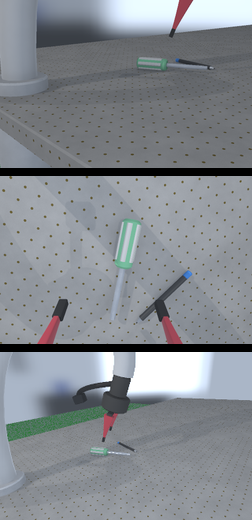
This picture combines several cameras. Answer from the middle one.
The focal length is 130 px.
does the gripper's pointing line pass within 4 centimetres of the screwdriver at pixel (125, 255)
Yes.
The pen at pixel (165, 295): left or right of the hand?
right
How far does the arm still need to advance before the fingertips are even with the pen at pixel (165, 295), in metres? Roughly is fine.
0.06
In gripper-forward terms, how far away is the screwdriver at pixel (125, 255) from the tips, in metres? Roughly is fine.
0.06
